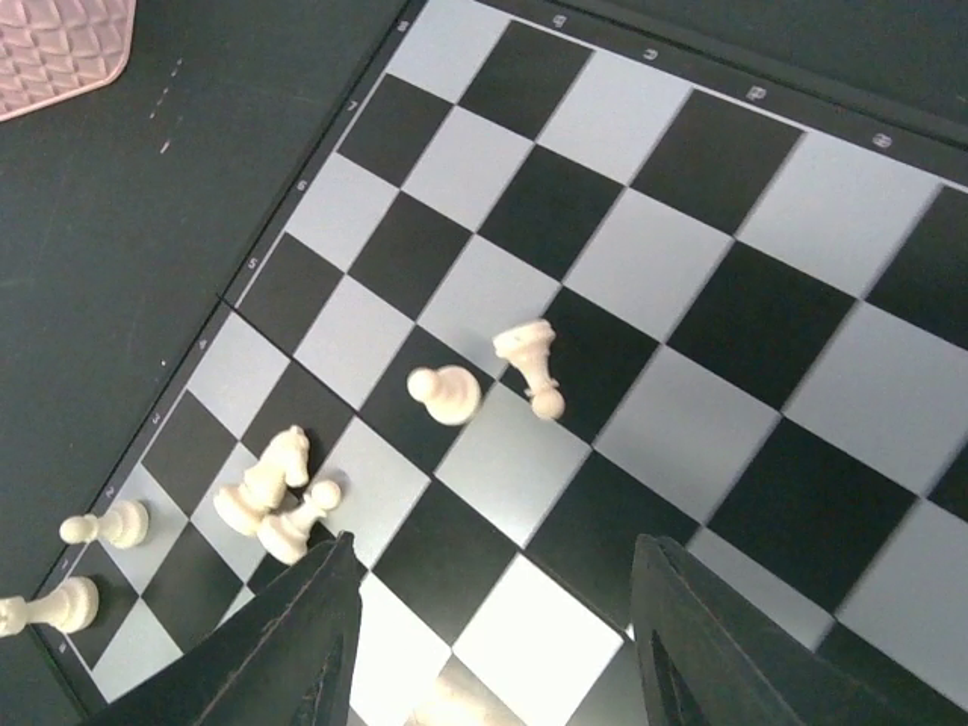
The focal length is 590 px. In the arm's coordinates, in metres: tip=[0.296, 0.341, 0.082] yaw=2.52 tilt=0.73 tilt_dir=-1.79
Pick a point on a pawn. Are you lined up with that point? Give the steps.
Pawn: pixel (448, 392)
Spot straight below the gripper: (569, 543)
Gap right in the image ~ -0.028 m
Gap up in the image ~ 0.038 m
Image right, in the arm's axes = (cos(yaw), sin(yaw)) = (cos(2.52), sin(2.52)) = (-0.813, 0.582)
Image up, in the arm's axes = (-sin(yaw), cos(yaw)) = (-0.582, -0.813)
Move = gap right * image right + gap up * image up = -0.028 * (-0.813, 0.582) + 0.038 * (-0.582, -0.813) = (0.001, -0.047) m
New position = tip + move = (0.296, 0.341) + (0.001, -0.047) = (0.297, 0.294) m
Distance to move = sqrt(0.001**2 + (-0.047)**2) = 0.047 m
Lined up (within 0.02 m)? 0.047 >= 0.02, so no
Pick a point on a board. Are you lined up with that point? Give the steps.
Board: pixel (737, 250)
Spot straight below the gripper: (569, 543)
Gap right in the image ~ 0.044 m
Gap up in the image ~ 0.071 m
Image right, in the arm's axes = (cos(yaw), sin(yaw)) = (cos(2.52), sin(2.52)) = (-0.813, 0.582)
Image up, in the arm's axes = (-sin(yaw), cos(yaw)) = (-0.582, -0.813)
Move = gap right * image right + gap up * image up = 0.044 * (-0.813, 0.582) + 0.071 * (-0.582, -0.813) = (-0.077, -0.032) m
New position = tip + move = (0.296, 0.341) + (-0.077, -0.032) = (0.219, 0.309) m
Distance to move = sqrt((-0.077)**2 + (-0.032)**2) = 0.083 m
Lined up (within 0.02 m)? 0.083 >= 0.02, so no
